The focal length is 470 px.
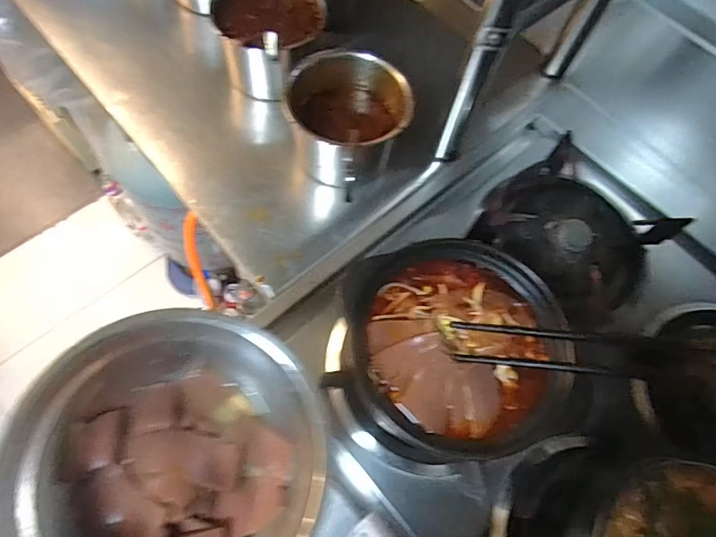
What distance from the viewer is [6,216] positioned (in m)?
1.58

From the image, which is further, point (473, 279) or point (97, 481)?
point (473, 279)

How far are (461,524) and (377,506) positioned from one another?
0.09m

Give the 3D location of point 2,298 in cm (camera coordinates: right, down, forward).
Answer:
(-106.6, 9.0, 135.7)

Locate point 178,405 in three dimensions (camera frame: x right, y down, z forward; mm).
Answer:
(-133, 101, 340)

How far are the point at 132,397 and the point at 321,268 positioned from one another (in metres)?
0.29

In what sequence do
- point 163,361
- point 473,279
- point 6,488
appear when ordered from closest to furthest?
point 6,488, point 163,361, point 473,279

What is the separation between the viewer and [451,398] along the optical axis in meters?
0.41

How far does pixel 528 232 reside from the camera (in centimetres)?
59.5

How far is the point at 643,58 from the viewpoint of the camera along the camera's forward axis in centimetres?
80.0

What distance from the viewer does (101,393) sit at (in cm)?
31.5

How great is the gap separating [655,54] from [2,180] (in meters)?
1.91

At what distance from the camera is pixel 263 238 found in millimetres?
600

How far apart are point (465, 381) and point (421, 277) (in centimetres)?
10.7

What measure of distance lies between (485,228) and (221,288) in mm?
814

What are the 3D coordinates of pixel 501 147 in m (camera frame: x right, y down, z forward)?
(0.203, -0.172, 0.675)

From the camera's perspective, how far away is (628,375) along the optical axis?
54.8 centimetres

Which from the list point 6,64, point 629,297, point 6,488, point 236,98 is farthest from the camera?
point 6,64

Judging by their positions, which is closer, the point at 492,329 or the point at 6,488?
the point at 6,488

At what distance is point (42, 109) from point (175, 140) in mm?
1166

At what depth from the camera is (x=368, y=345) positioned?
1.386 feet

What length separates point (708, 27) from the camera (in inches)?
22.91

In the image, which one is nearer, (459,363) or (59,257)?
(459,363)
